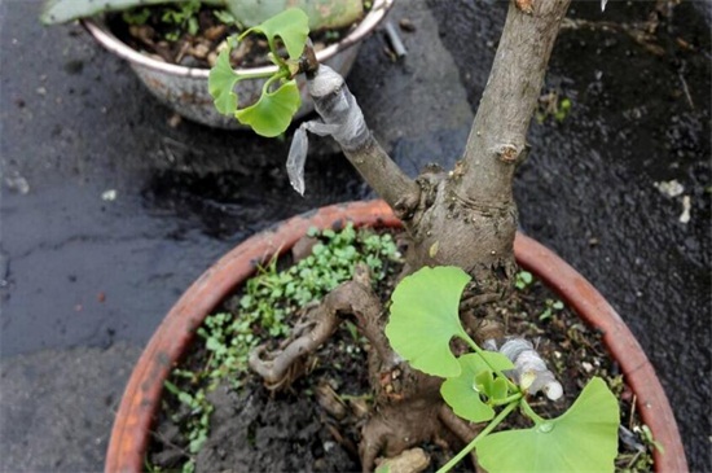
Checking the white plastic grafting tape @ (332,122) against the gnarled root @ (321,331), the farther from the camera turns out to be the gnarled root.
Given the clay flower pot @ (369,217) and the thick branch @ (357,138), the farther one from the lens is the clay flower pot.
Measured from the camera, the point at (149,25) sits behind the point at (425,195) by 0.399 m.
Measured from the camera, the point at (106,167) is 1.089 m away.
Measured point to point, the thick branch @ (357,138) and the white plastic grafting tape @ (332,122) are 0.021 m apart.
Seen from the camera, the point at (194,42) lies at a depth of 1.050 m.
